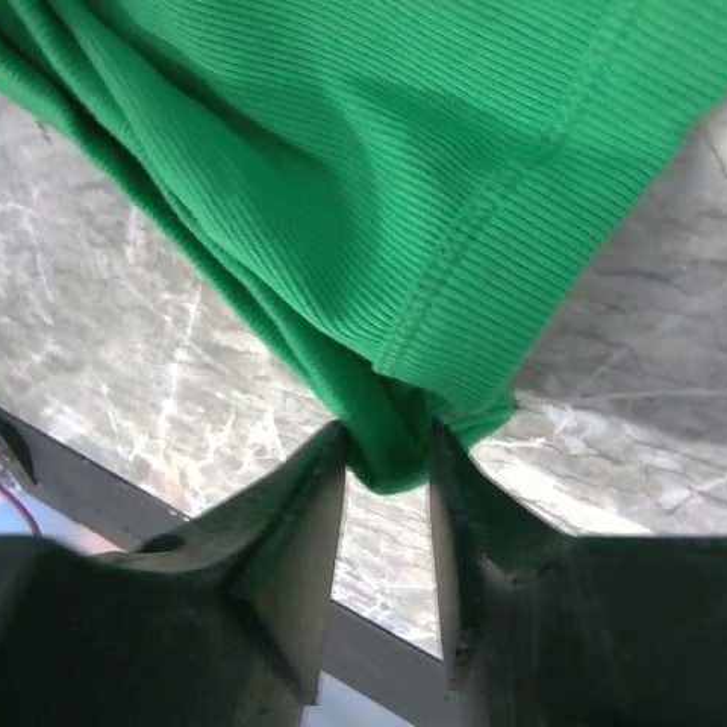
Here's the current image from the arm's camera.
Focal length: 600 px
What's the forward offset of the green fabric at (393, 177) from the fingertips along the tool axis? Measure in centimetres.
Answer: 2.1cm
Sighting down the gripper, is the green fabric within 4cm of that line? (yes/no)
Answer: no
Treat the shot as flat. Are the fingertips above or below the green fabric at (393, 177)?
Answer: below
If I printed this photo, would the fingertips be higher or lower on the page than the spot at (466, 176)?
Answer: lower
